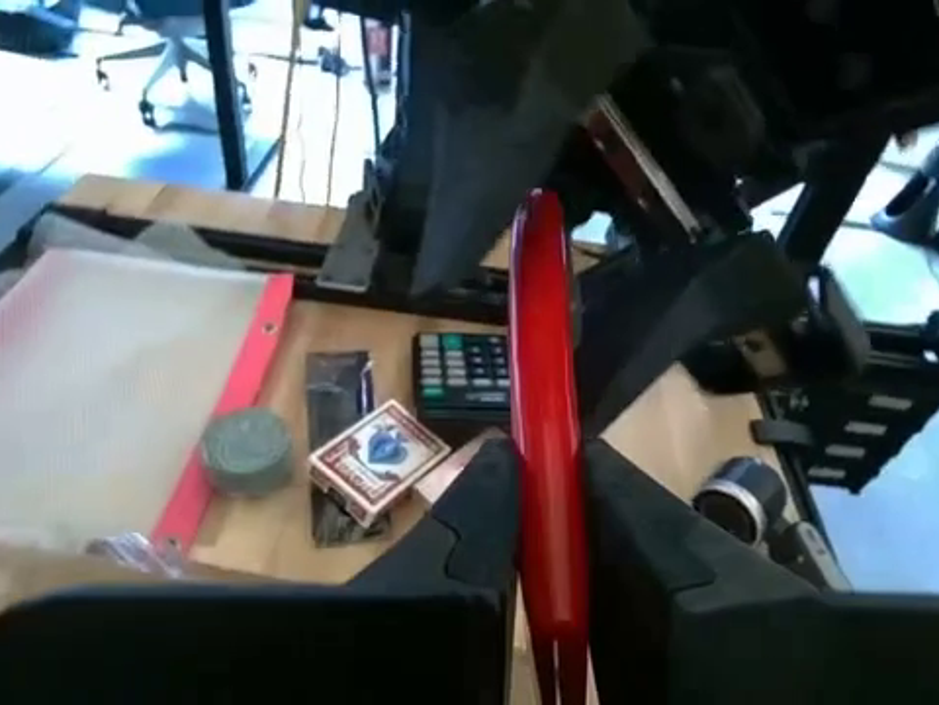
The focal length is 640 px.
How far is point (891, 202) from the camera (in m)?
2.494
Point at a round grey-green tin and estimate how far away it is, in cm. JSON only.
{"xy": [251, 451], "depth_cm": 46.2}
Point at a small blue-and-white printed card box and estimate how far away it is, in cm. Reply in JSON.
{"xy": [376, 455], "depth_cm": 49.1}
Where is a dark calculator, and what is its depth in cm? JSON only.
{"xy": [464, 373], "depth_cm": 56.0}
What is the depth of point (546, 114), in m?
0.144
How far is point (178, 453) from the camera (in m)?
0.484
